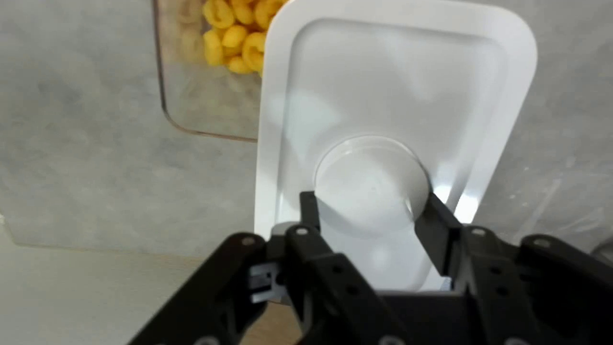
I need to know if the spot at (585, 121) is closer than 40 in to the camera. Yes
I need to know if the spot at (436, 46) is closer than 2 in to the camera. No
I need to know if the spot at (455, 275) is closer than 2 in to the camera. No
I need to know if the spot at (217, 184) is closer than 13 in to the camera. No
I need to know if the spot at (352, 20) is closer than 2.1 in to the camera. No
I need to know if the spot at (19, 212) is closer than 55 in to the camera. Yes
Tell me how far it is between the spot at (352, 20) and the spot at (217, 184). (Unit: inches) 16.9
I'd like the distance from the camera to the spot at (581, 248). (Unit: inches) 24.0
